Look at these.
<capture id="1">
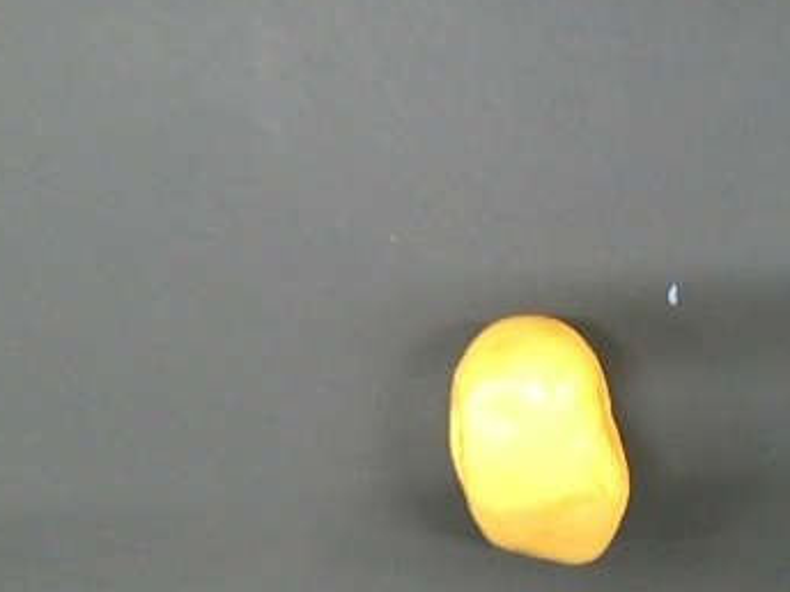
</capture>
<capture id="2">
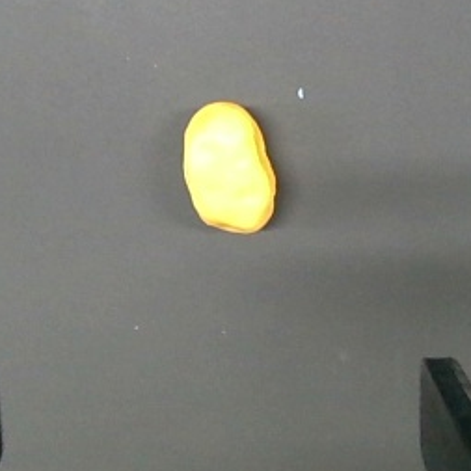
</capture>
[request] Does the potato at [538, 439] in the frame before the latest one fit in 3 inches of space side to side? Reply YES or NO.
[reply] YES
